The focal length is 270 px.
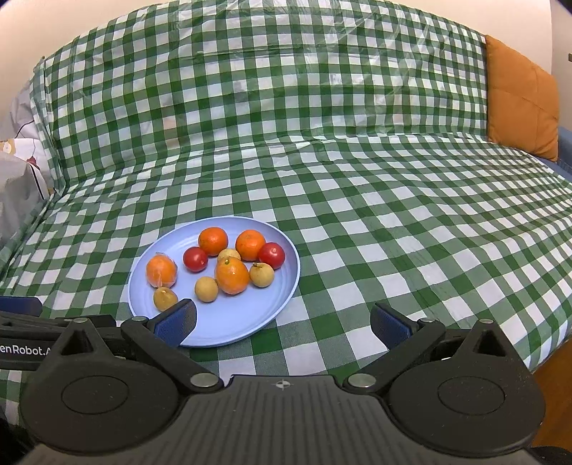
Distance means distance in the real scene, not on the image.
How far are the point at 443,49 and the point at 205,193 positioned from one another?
2.794 ft

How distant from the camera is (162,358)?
0.063 metres

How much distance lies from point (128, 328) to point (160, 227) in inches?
13.83

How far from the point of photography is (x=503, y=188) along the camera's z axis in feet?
1.517

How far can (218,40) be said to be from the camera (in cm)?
50.1

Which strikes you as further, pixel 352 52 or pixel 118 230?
pixel 352 52

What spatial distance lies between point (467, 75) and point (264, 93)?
710 millimetres

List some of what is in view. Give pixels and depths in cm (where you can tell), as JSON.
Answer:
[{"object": "brown fruit", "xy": [165, 298], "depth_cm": 25.3}, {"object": "blue plate", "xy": [286, 282]}]

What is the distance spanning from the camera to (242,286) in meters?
0.275

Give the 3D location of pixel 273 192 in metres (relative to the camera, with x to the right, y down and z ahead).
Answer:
(-0.018, -0.079, 0.449)

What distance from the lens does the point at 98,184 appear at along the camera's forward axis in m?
0.536

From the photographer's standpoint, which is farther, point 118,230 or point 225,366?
point 118,230

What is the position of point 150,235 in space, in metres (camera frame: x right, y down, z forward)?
(-0.208, -0.006, 0.383)

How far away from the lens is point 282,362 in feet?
0.735

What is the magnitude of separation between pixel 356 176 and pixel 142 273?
0.397m

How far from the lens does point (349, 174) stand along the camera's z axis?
0.490 m

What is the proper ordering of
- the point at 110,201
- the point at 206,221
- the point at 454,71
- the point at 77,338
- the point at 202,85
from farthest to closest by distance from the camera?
the point at 454,71 → the point at 202,85 → the point at 110,201 → the point at 206,221 → the point at 77,338

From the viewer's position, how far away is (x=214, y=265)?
31.8cm
